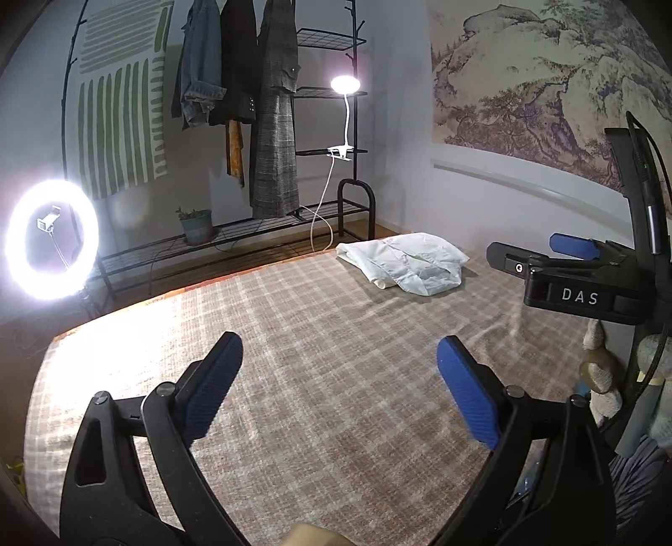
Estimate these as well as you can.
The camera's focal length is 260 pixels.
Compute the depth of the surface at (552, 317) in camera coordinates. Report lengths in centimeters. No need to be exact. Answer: 41 cm
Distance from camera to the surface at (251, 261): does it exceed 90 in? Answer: no
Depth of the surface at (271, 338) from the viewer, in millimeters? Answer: 395 mm
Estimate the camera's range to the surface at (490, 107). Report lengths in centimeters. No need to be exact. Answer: 84 cm
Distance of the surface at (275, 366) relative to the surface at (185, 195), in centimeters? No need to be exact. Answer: 134 cm
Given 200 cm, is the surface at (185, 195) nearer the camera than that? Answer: yes
